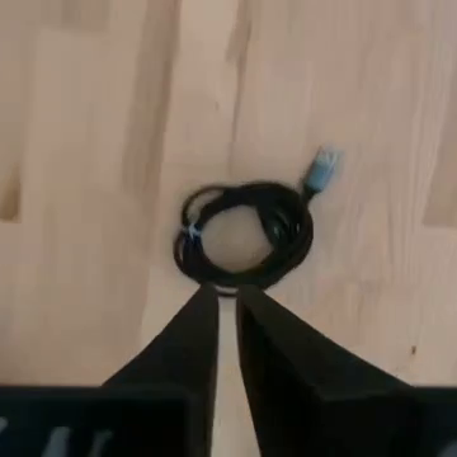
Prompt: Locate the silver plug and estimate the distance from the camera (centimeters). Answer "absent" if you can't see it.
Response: (x=321, y=170), 26 centimetres

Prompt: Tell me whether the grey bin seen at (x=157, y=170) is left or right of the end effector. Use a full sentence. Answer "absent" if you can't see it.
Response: absent

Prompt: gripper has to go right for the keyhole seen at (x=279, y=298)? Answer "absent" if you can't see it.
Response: absent

